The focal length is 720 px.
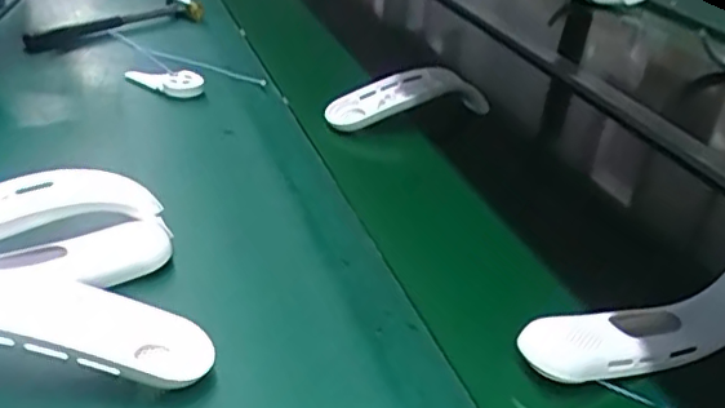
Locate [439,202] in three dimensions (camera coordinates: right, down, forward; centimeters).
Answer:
(7.4, -0.2, 69.2)

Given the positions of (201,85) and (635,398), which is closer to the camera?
(635,398)

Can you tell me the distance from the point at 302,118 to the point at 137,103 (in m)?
0.185

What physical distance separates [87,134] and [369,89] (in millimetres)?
313

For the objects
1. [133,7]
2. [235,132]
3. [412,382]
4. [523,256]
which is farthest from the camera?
[133,7]

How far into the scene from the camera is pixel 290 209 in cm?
63.0

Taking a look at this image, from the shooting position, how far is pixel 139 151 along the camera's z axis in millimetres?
756

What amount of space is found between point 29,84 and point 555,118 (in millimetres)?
1594

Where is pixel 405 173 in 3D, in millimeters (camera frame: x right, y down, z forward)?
(44, -31, 741)

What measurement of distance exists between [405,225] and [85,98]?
39.9 cm

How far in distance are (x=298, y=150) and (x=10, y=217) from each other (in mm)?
275

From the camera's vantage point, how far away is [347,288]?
52.6 cm

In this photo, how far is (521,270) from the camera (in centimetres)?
58.5

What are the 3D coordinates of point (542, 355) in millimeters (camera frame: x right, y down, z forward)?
(116, 97, 463)

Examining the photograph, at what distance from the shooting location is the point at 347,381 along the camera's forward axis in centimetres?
44.9

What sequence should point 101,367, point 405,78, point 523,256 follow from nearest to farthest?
point 101,367 < point 523,256 < point 405,78

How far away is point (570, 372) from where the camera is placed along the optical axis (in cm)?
44.9

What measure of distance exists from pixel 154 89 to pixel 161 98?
1.8cm

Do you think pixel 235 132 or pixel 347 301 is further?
pixel 235 132

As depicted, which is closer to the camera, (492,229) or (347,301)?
(347,301)

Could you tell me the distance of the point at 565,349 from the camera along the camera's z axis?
1.551ft

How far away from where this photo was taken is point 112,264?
50.8 cm

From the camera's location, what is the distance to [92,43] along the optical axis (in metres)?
0.867
